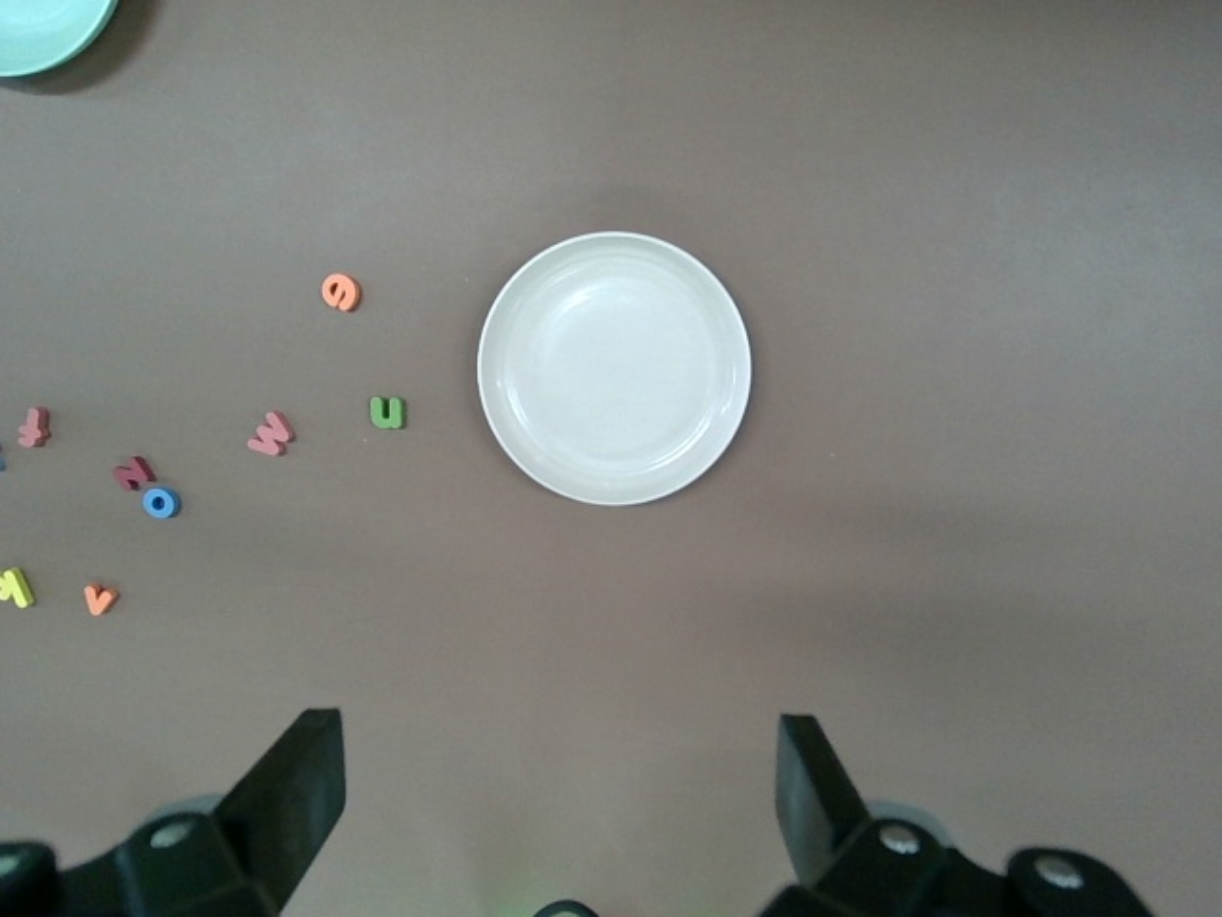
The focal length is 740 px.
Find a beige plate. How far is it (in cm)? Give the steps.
Position in the image: (615, 367)
Opposite edges: (478, 368), (753, 368)
Size in pixels = 753 - 478 = 275 px
Real size ≈ 20.0 cm
Depth = focal length * real size / size in pixels = 740 * 20.0 / 275 = 53.8 cm
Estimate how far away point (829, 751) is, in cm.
13.1
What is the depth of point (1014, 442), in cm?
56.0
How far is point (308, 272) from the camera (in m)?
0.557
